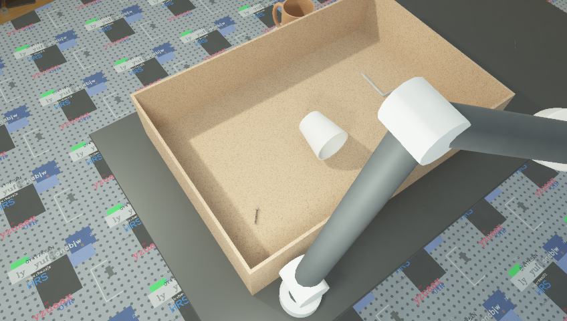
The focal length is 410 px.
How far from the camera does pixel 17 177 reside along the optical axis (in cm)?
168.0

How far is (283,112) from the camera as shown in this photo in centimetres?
87.7

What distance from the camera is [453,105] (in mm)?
339

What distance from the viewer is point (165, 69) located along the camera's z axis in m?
2.03

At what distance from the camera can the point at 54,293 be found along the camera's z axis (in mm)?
1441

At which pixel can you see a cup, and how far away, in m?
(321, 134), 0.765 m

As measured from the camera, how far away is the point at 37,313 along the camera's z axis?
1403mm

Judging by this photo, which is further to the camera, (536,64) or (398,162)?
(536,64)

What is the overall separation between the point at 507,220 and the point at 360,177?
151.4 cm

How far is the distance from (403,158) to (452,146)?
4.2 centimetres

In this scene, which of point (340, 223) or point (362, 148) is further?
point (362, 148)

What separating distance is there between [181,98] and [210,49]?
1385mm

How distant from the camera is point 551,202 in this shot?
1699 millimetres

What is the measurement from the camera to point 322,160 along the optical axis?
0.81 meters

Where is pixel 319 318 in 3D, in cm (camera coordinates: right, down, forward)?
(5.9, 25.6, 65.7)

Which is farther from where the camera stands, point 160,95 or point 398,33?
point 398,33

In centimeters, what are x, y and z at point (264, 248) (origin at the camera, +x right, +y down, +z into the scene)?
(-3.4, 15.5, 71.3)

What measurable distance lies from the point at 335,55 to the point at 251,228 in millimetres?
481
